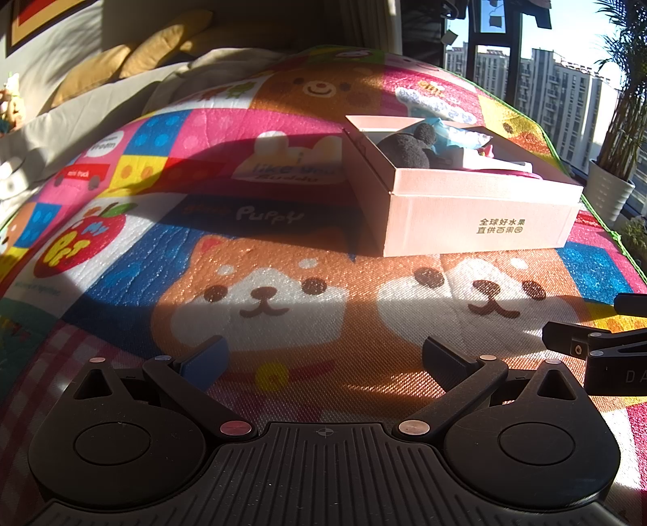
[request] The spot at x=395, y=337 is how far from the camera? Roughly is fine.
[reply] I'd say 160 mm.
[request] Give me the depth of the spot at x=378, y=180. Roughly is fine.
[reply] It's about 208 mm away.
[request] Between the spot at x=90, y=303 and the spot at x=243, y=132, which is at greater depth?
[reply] The spot at x=243, y=132 is deeper.
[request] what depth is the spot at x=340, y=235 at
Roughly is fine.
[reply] Close to 240 mm.
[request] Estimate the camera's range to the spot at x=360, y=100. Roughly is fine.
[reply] 409 mm or so.
